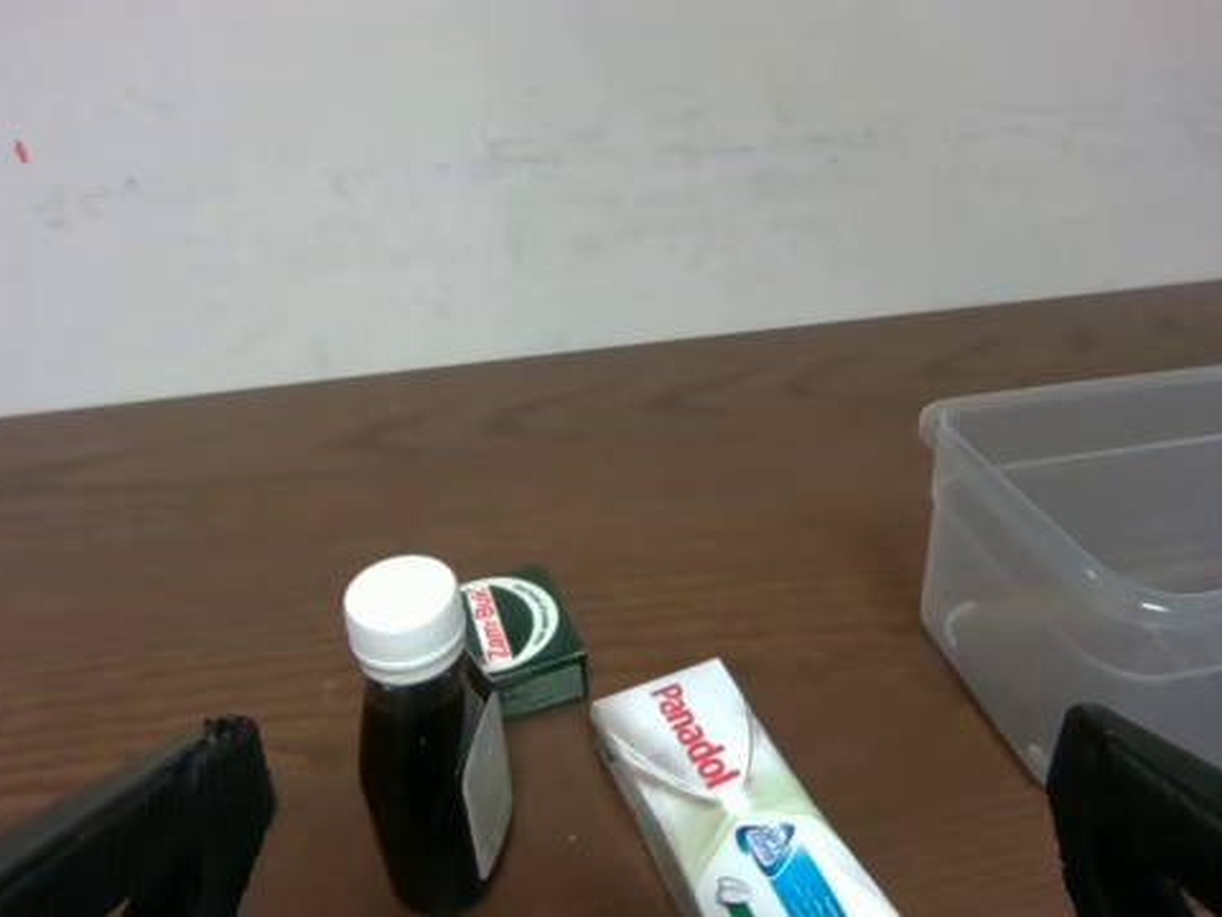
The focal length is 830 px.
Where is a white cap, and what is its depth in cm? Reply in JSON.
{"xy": [406, 615], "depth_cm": 20.4}
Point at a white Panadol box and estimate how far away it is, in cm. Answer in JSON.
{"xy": [726, 790], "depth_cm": 25.2}
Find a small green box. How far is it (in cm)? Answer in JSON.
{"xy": [525, 635], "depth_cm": 32.0}
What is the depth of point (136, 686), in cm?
33.6
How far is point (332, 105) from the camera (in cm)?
51.1
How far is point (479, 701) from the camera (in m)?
0.236
